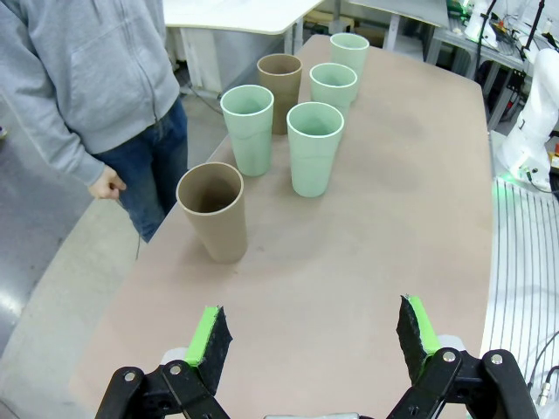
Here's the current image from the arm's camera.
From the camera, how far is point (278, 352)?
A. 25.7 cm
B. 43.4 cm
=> B.
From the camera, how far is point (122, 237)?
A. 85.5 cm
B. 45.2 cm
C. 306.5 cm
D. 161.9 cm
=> D.
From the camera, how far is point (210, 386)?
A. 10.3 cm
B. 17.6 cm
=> A.
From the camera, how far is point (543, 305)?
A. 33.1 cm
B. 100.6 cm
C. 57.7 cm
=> C.
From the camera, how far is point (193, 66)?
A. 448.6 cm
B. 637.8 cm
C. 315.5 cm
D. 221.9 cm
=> D.
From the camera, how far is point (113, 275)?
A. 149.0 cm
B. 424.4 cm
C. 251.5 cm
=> A.
